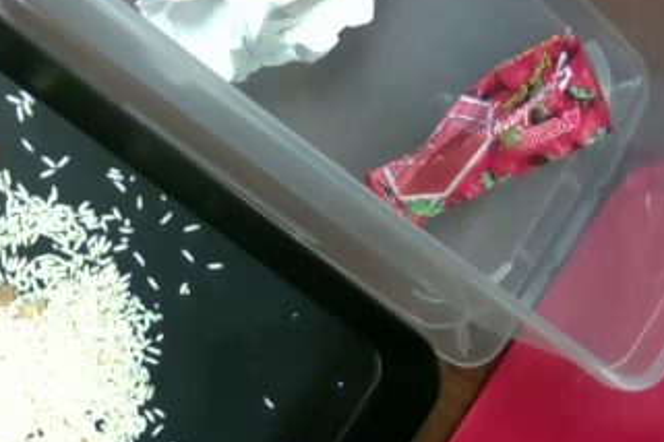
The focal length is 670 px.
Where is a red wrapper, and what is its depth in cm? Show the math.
Position in the image: (530, 114)
Edges: (465, 95), (507, 179)
Span in pixels = sqrt((507 - 465)**2 + (179 - 95)**2) = 94 px
Real span ~ 4.3 cm
Distance = focal length * real span / span in pixels = 670 * 4.3 / 94 = 30.6 cm
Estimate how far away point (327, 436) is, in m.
0.322
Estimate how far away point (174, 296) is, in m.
0.296
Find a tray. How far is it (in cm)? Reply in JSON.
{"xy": [294, 370], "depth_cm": 31.5}
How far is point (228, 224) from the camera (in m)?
0.291
